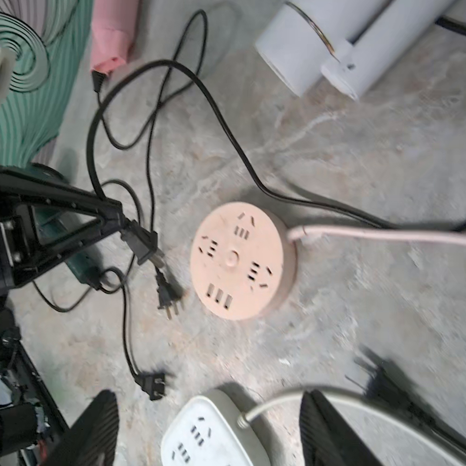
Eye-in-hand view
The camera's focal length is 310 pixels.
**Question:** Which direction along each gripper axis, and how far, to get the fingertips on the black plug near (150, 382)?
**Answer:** left: 6.4 cm / down: 22.8 cm / forward: 19.6 cm

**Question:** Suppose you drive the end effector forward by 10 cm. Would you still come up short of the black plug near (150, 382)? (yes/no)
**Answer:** yes

